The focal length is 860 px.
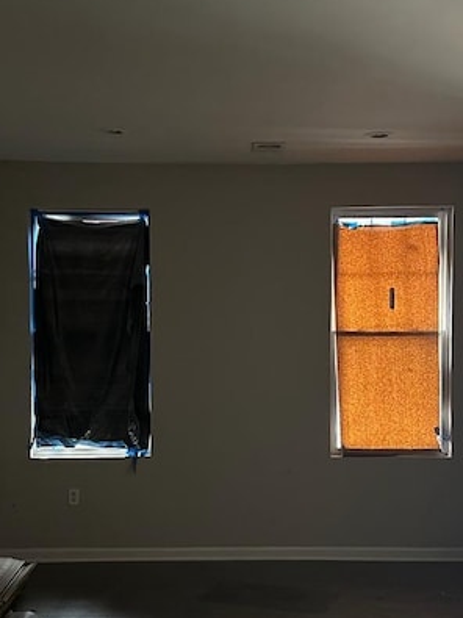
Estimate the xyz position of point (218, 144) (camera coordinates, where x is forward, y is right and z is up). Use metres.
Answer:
(5.14, -0.08, 0.96)

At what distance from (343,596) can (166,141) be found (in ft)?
9.32

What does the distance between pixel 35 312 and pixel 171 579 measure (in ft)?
6.51

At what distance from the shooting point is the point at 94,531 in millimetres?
5754

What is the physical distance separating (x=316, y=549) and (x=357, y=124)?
284cm

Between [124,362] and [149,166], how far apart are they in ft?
4.33

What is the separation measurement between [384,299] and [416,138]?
50.2 inches

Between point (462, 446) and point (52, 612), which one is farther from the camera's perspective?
point (462, 446)

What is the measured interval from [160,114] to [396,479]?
9.65 ft

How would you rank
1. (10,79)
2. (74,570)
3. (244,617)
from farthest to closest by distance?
1. (74,570)
2. (244,617)
3. (10,79)

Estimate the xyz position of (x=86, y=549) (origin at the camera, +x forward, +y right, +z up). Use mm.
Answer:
(5744, -974, -1624)

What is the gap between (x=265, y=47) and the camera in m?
3.31

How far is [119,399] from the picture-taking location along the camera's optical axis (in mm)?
5810

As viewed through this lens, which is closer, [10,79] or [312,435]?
[10,79]

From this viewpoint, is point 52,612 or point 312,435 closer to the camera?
point 52,612

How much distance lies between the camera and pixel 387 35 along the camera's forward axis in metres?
3.16

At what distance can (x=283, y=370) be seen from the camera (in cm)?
580

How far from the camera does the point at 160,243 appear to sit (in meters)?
5.80

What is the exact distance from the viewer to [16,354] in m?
5.77

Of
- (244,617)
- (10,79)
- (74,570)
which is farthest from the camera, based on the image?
(74,570)

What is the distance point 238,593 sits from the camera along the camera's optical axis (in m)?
5.03

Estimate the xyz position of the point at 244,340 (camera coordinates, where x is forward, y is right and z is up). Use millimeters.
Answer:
(5794, 89, -214)

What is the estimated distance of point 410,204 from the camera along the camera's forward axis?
5.83 m
